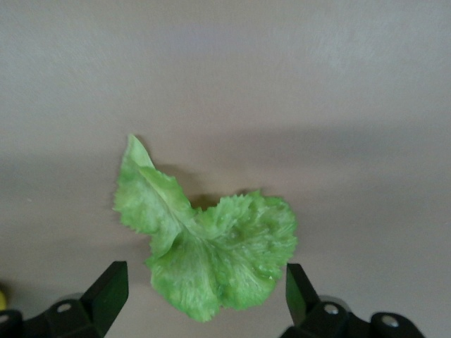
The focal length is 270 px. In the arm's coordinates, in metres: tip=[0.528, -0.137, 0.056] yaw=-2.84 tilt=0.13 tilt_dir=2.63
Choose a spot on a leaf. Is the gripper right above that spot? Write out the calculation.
Leaf: at (220, 256)
Spot straight below the gripper: (207, 235)
Offset right in the image ~ 0.010 m
Offset up in the image ~ -0.022 m
Image right, in the arm's axes = (cos(yaw), sin(yaw)) = (cos(-2.84), sin(-2.84)) = (-0.955, -0.297)
Image up, in the arm's axes = (-sin(yaw), cos(yaw)) = (0.297, -0.955)
Move = offset right * image right + offset up * image up = 0.010 * (-0.955, -0.297) + (-0.022) * (0.297, -0.955) = (-0.016, 0.018) m
New position = tip + move = (0.528, -0.137) + (-0.016, 0.018) = (0.512, -0.119) m
Distance to move = sqrt((-0.016)**2 + 0.018**2) = 0.024 m
Lined up (within 0.02 m)? 0.024 >= 0.02, so no
